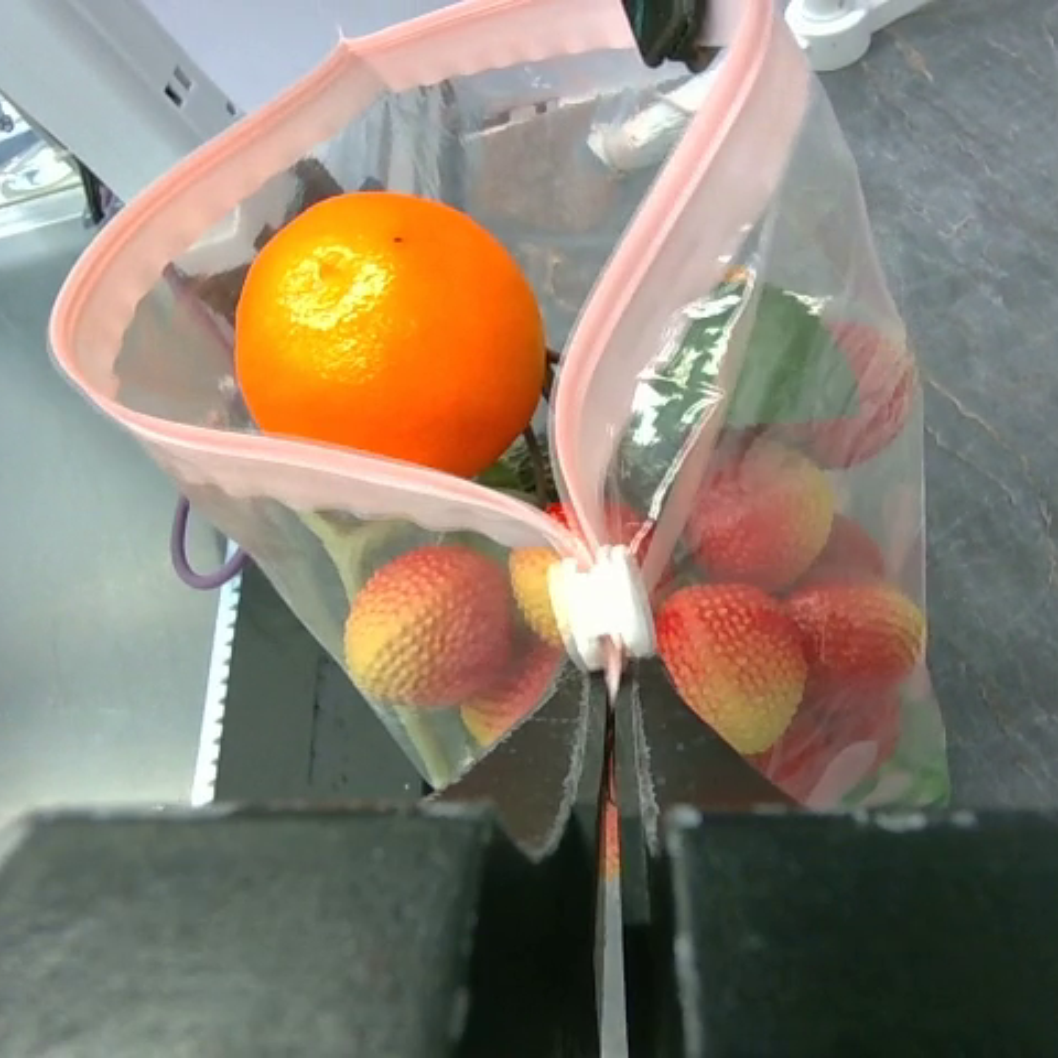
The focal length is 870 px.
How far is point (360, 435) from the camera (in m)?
0.195
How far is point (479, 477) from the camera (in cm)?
21.8
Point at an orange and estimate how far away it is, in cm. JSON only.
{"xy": [389, 325], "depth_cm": 19.0}
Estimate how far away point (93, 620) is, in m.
0.507
